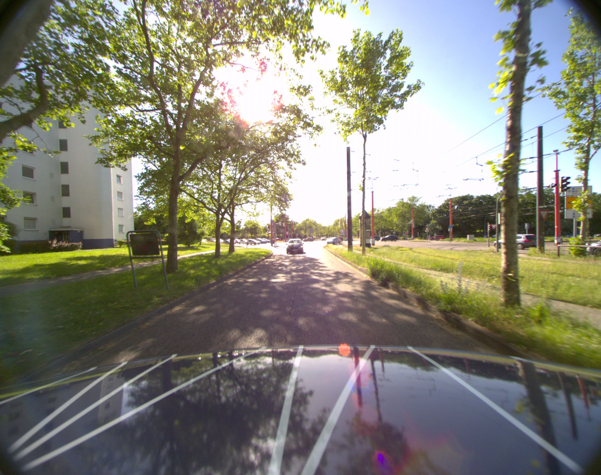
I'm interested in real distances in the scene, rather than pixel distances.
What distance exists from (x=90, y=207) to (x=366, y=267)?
33868mm

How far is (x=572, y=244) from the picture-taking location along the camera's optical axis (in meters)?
12.0

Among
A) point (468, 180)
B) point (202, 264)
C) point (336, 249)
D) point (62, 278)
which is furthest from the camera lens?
point (336, 249)

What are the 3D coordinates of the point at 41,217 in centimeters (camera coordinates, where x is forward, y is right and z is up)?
(2361, -2914, 251)

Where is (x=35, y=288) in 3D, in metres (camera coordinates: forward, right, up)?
(7.63, -9.62, -1.75)

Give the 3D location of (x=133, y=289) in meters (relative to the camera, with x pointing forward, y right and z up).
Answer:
(6.74, -5.36, -1.57)

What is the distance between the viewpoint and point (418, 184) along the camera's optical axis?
1529cm

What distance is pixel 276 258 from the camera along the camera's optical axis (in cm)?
1839

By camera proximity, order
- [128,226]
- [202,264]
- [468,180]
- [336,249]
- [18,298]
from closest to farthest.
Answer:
[18,298] < [202,264] < [468,180] < [336,249] < [128,226]

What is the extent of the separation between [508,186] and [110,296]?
9.37 meters

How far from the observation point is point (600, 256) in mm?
11101

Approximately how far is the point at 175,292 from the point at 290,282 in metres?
3.80

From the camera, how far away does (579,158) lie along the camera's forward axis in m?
11.6

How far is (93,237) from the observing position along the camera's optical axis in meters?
26.2

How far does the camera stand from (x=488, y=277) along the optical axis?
6935mm

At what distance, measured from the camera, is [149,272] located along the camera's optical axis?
1032 centimetres

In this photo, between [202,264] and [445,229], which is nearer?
[202,264]

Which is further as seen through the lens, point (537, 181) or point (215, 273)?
point (537, 181)

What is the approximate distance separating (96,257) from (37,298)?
13847mm

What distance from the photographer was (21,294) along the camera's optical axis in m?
6.78

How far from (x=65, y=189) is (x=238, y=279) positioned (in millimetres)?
32399

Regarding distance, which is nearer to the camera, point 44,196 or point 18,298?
point 18,298

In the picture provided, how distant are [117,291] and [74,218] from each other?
30.0 m
